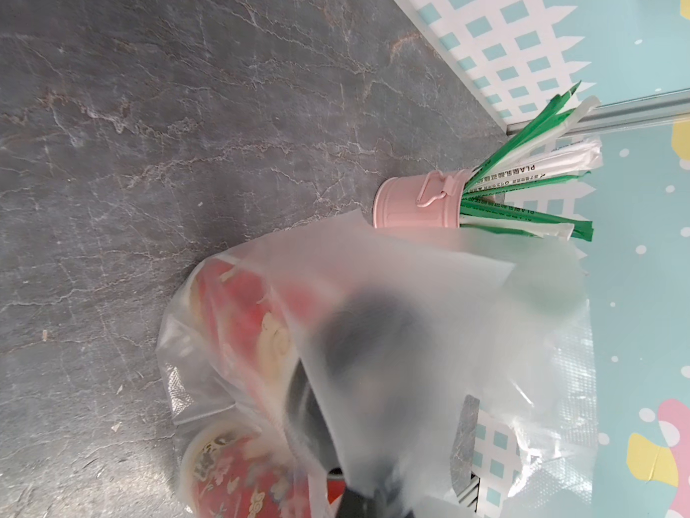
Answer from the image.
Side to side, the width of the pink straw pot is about 0.056m.
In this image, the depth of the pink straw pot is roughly 0.358m.
